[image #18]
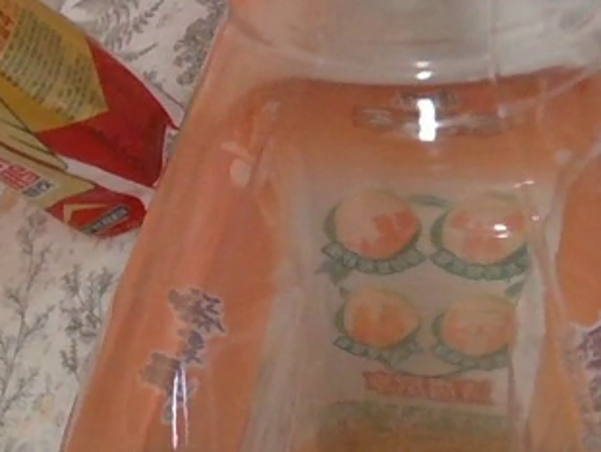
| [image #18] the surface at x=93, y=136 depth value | 308 mm |
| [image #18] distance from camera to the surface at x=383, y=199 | 286 mm |
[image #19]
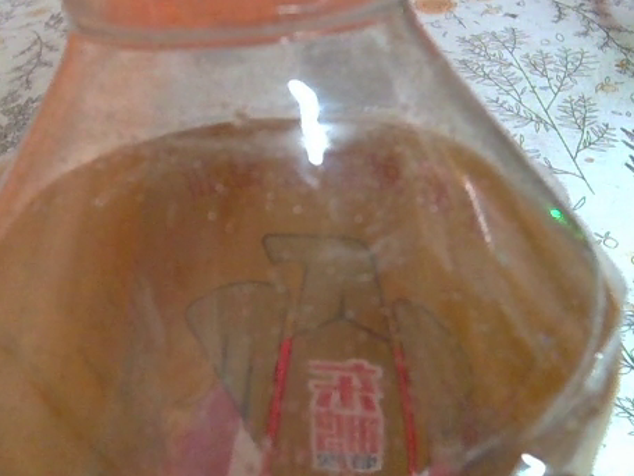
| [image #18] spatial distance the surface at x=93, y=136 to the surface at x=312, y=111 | 91 mm |
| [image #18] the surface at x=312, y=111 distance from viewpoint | 326 mm |
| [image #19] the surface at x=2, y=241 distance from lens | 260 mm |
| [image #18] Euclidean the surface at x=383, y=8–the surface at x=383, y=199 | 102 mm |
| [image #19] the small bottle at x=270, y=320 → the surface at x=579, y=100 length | 216 mm |
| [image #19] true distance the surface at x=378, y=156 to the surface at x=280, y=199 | 56 mm |
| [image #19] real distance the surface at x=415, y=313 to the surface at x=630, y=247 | 97 mm |
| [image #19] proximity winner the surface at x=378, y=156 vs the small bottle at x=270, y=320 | the small bottle at x=270, y=320 |
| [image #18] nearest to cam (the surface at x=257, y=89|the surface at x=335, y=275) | the surface at x=335, y=275 |
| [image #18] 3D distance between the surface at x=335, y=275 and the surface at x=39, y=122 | 128 mm |
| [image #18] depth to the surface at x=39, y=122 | 294 mm |
